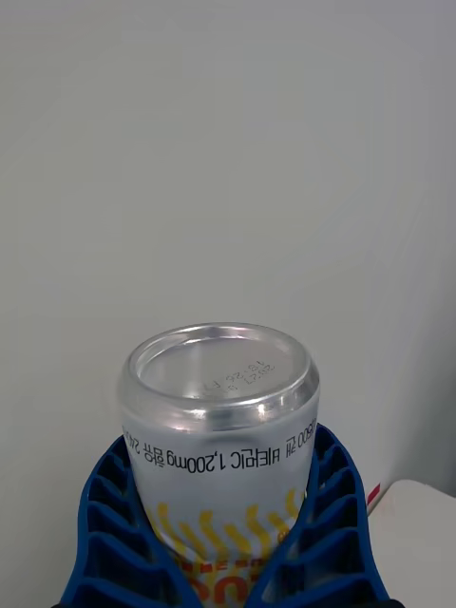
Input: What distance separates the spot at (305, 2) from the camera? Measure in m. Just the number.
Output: 0.243
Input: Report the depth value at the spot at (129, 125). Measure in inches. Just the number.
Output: 7.1
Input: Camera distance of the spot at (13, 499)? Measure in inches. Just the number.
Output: 7.1
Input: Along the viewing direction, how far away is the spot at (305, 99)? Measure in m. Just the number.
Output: 0.262
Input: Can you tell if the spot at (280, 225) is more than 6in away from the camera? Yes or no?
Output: yes
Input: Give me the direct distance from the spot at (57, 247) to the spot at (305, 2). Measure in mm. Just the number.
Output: 228
